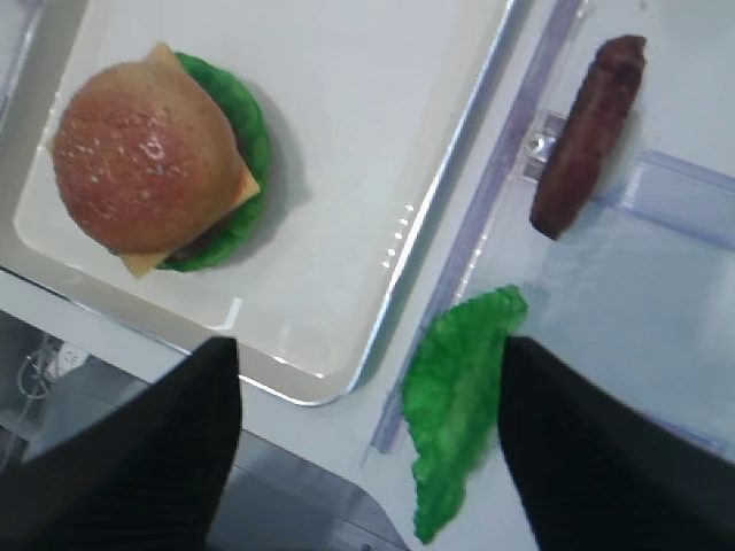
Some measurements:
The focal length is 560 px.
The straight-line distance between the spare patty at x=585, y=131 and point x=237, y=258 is 20.8 centimetres.
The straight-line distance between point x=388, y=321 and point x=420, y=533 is 10.9 centimetres.
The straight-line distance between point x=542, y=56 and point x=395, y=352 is 17.7 centimetres.
